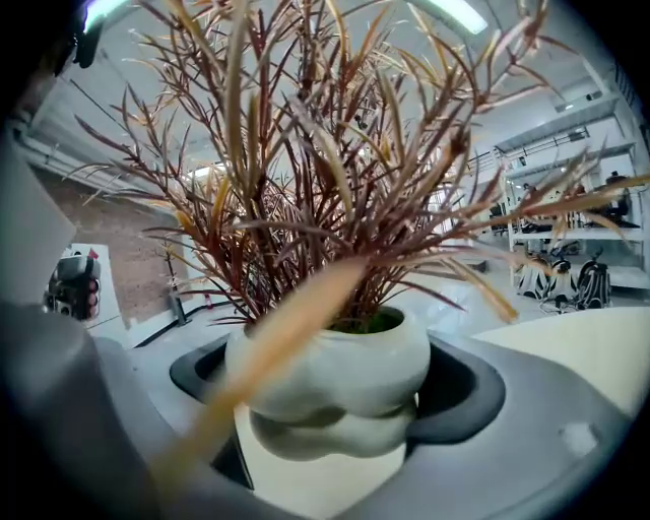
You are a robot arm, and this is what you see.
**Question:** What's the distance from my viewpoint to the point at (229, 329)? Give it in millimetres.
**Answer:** 2037 millimetres

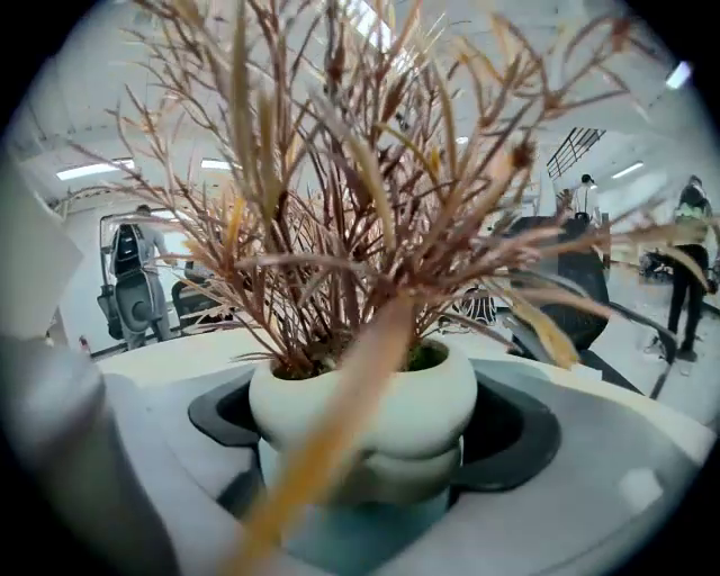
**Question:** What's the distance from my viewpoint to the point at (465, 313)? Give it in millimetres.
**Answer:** 1646 millimetres

